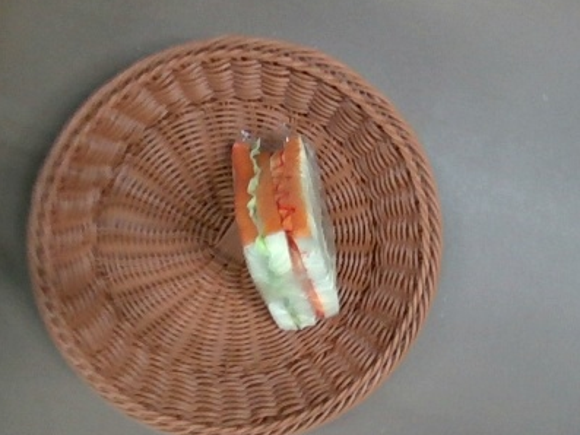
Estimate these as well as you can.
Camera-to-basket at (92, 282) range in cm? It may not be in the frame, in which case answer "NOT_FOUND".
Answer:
42.0
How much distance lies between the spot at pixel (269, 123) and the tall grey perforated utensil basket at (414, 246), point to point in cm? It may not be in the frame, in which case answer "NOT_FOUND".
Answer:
NOT_FOUND
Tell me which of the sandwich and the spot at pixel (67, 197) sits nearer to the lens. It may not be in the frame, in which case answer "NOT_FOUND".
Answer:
sandwich
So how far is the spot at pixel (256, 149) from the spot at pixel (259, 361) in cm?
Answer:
17.1
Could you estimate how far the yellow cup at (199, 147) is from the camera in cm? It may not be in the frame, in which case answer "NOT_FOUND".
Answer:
NOT_FOUND
